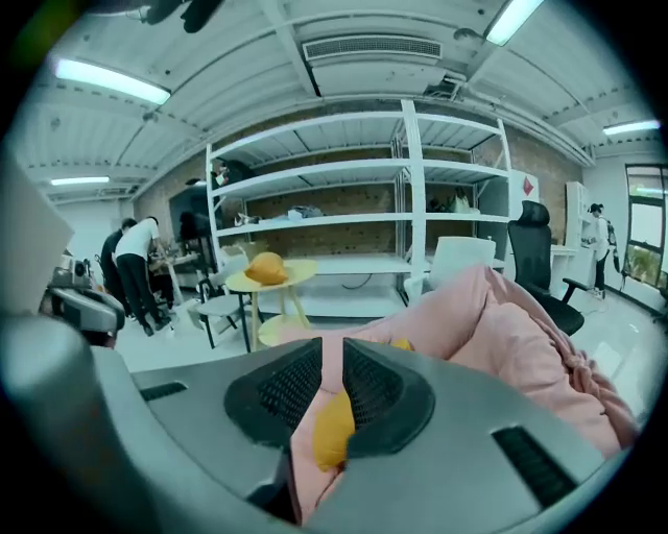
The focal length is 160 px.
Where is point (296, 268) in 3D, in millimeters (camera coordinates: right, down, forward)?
(-231, 35, 1009)

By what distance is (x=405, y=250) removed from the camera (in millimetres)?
1823

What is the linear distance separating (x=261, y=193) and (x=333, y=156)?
3.297 ft

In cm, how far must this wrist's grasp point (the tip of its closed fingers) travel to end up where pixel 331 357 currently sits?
43.3

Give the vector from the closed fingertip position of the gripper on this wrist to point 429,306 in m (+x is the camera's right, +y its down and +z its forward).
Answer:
(0.255, 0.057, 0.254)

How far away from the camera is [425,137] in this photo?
4.236ft

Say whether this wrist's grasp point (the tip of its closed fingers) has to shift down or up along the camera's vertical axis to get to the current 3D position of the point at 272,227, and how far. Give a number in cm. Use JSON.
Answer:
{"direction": "up", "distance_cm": 37.2}

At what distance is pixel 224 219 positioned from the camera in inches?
83.90

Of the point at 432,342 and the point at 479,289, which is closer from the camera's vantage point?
the point at 479,289

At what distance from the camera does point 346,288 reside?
2.017m

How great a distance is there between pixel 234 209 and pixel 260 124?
132.0cm

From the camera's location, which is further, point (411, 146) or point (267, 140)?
point (267, 140)

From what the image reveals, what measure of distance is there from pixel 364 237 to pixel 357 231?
0.120m

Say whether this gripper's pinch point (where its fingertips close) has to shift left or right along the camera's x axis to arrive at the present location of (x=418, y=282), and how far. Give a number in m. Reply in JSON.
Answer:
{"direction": "right", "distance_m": 0.716}

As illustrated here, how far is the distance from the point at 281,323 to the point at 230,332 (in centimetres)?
84.9

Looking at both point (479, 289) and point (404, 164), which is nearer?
point (479, 289)

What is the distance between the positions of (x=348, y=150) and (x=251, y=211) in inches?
60.47

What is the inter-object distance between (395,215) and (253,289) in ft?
3.684

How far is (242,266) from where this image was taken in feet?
4.499

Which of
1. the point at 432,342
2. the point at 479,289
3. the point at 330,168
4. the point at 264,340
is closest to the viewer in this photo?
the point at 479,289

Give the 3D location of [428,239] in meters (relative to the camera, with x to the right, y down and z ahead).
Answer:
(1.206, -0.299, 1.803)

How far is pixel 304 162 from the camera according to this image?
1.799 m

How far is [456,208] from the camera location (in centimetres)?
120.8

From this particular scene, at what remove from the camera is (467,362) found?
217mm

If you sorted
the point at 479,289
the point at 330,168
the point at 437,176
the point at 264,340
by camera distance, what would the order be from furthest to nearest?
the point at 437,176 > the point at 330,168 > the point at 264,340 > the point at 479,289

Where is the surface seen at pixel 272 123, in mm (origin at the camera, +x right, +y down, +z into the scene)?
(-837, -1965, 1716)

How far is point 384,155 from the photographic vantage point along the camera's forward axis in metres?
1.644
